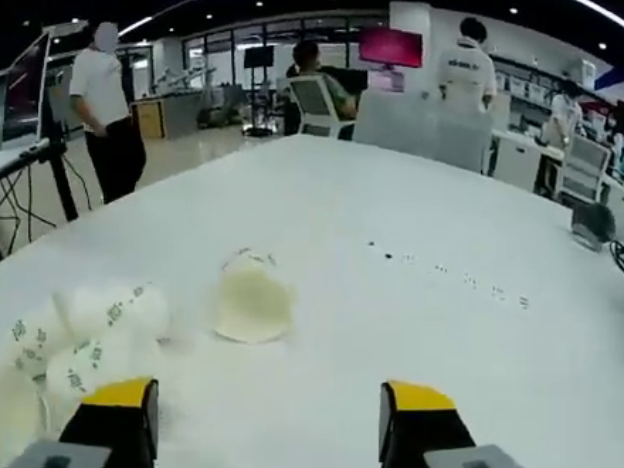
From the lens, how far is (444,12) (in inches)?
122.92

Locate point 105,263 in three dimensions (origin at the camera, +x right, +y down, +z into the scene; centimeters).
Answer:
(-27.9, 4.0, 33.6)

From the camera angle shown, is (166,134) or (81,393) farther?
(166,134)

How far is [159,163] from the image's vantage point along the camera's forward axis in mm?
2895

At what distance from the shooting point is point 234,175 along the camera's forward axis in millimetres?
646

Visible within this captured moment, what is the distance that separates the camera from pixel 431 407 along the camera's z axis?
0.08m

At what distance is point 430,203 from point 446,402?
1.752 feet

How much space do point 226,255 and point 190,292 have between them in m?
0.08

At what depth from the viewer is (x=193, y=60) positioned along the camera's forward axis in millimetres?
4694

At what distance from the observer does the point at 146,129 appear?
4044mm

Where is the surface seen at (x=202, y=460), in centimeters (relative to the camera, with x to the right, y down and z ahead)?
(-6.9, 15.8, 15.3)

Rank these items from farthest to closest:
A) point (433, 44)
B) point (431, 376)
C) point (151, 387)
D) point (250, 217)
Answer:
point (433, 44), point (250, 217), point (431, 376), point (151, 387)

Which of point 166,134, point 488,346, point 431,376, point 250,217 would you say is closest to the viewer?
point 431,376

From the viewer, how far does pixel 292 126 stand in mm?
3770

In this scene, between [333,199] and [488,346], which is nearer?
[488,346]

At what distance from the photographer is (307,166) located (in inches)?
28.24

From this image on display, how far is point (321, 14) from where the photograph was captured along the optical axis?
4.08m

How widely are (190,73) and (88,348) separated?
526.8 cm

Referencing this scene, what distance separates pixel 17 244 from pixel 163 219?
2.18m

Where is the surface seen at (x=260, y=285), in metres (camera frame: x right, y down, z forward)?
(-0.043, 0.043, 0.244)

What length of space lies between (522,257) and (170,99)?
15.126 feet

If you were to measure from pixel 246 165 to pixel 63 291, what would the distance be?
1.713ft
